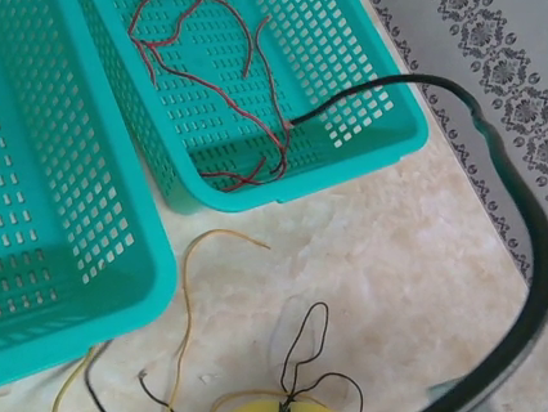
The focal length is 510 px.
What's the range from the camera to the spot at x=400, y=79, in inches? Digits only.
18.7
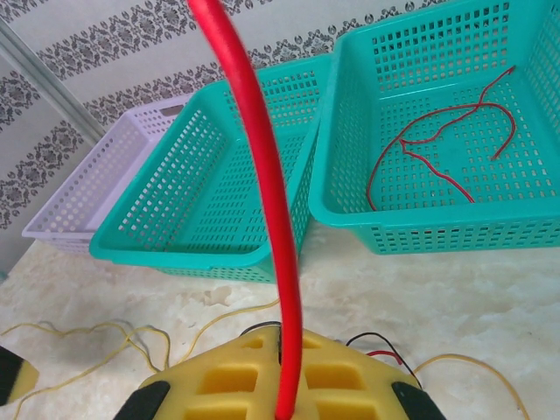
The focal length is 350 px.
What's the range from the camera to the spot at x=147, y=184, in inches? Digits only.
18.9
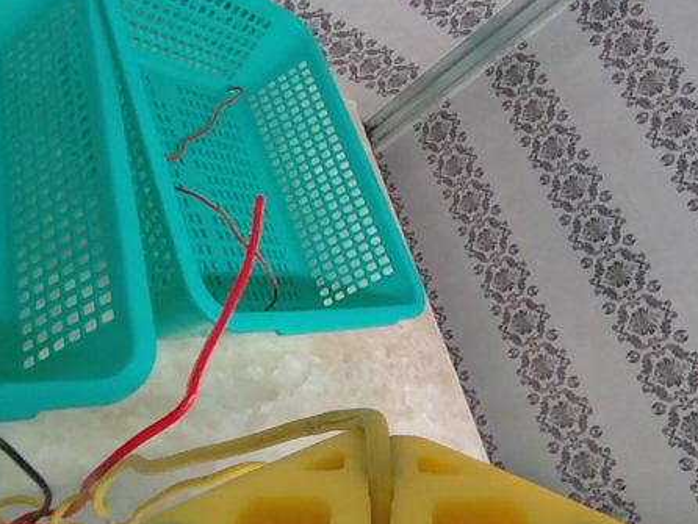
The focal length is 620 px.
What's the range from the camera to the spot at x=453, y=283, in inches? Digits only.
32.9
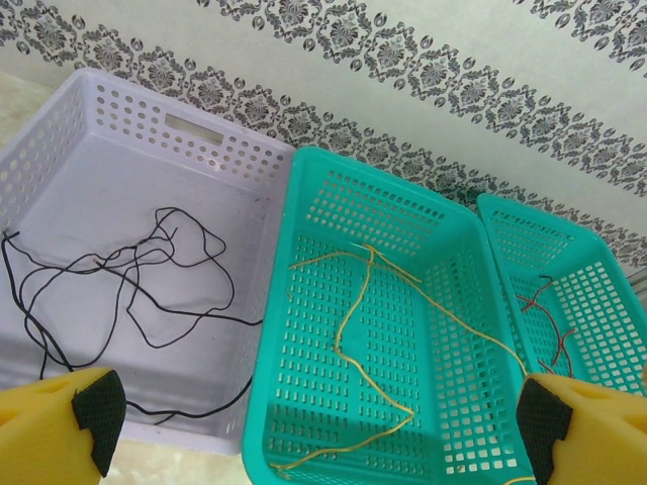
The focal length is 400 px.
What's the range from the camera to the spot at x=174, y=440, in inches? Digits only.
10.3
